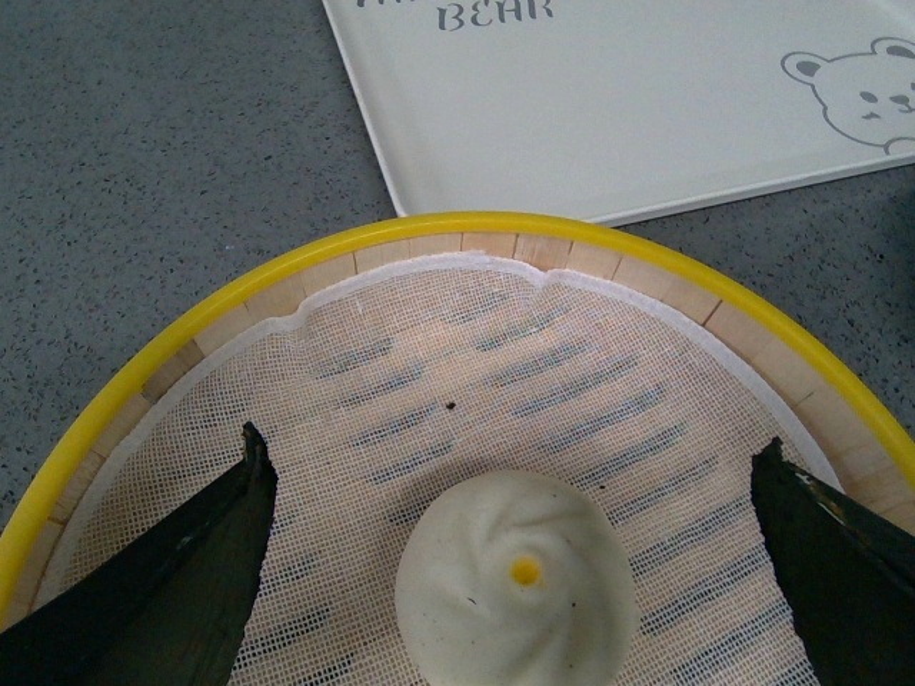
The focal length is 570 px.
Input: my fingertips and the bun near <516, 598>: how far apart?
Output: 36 mm.
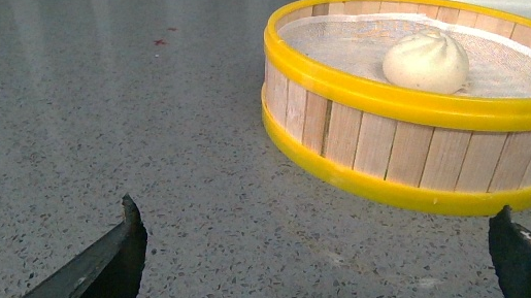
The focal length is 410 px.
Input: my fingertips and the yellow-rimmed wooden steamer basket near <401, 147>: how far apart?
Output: 121 mm.
